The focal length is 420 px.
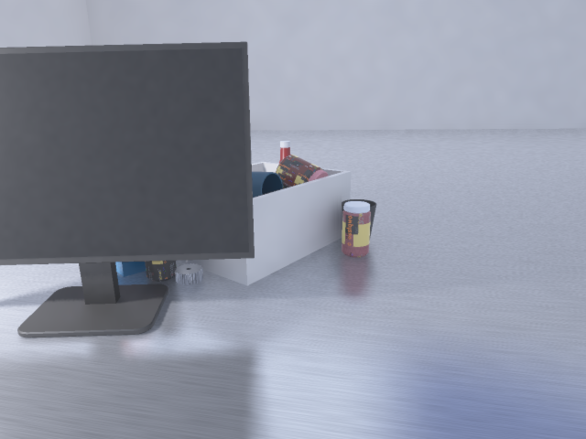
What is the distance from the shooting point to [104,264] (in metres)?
0.71

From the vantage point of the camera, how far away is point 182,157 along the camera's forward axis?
656 mm

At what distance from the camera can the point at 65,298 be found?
0.74 m

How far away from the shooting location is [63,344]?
2.044 ft

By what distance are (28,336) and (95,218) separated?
212mm

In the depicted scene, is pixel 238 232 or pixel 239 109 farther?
pixel 238 232

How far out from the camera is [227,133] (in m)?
0.65

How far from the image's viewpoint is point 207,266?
2.915ft

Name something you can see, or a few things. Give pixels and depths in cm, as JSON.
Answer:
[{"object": "jar", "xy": [355, 229], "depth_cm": 94.3}, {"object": "gear", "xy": [189, 273], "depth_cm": 82.2}, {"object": "monitor", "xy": [76, 165], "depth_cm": 64.5}]

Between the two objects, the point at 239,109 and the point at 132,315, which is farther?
the point at 132,315

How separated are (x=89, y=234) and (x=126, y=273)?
206 millimetres

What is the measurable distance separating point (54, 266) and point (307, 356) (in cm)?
64.8

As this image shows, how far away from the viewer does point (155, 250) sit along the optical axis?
696mm

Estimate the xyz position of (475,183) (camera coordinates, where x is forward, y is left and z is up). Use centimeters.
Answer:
(173.8, -73.4, 14.6)

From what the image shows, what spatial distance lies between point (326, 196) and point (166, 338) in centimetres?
51.9

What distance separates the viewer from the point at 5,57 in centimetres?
59.1

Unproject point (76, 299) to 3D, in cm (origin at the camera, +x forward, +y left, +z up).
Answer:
(74.2, 39.9, -14.8)
